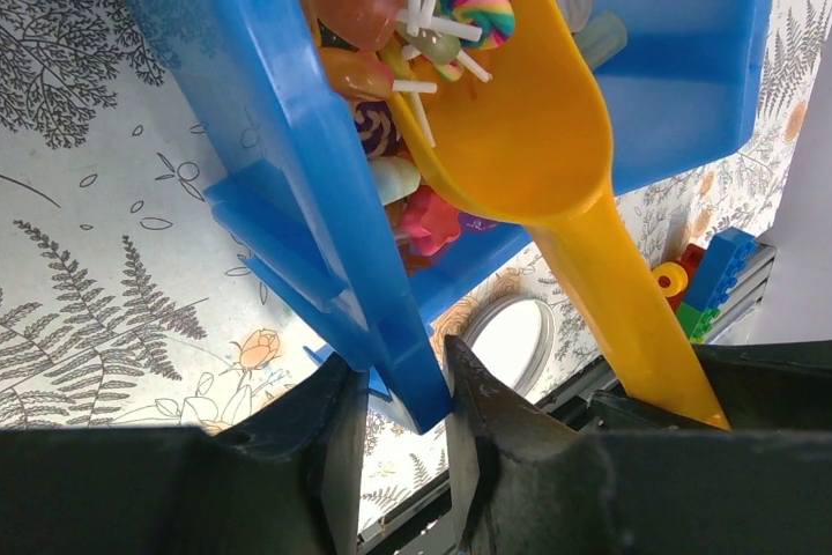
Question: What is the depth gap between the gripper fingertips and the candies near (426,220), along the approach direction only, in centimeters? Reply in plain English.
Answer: The forward offset of the candies near (426,220) from the gripper's fingertips along the gripper's pointing direction is 3.3 centimeters.

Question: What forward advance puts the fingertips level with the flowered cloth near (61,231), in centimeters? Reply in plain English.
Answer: Looking down the gripper's axis, the fingertips are behind the flowered cloth near (61,231) by 2.9 centimeters.

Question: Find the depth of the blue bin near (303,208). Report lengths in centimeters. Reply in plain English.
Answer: The distance between the camera and the blue bin near (303,208) comes out to 8.4 centimeters.

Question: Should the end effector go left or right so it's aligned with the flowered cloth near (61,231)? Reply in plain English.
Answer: Relative to the end effector, the flowered cloth near (61,231) falls on the left.

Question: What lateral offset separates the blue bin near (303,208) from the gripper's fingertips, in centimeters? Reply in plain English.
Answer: The left-right offset of the blue bin near (303,208) with respect to the end effector is 1.7 centimeters to the left.

